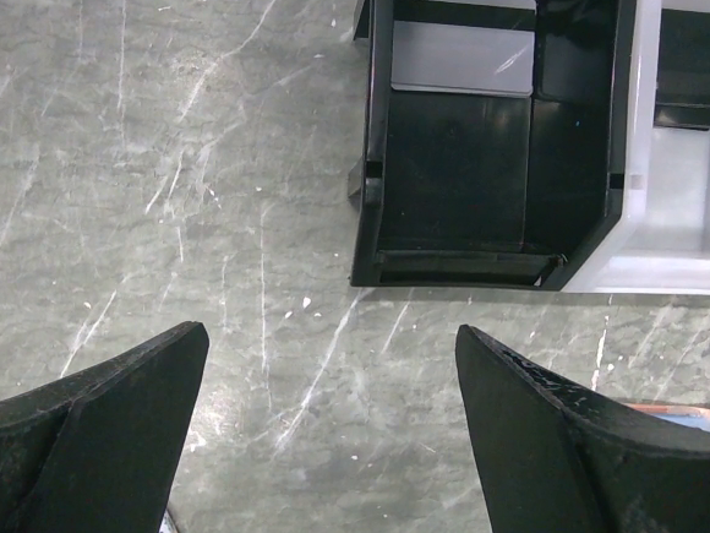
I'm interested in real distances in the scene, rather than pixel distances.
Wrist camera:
Measure how far point (653, 81) and point (14, 319) are from each other.
The vector from point (653, 81) to point (14, 319) has a length of 35 centimetres.
Taking depth into account, what's the distance between point (566, 425) and point (651, 222)?
Measured point to point, point (566, 425) and point (651, 222) are 28 centimetres apart.
Can you tell how far point (151, 471) is from the camera?
As far as I can tell, point (151, 471) is 11 centimetres from the camera.
Would point (566, 425) be farther from the viewpoint than point (651, 222)?
No.
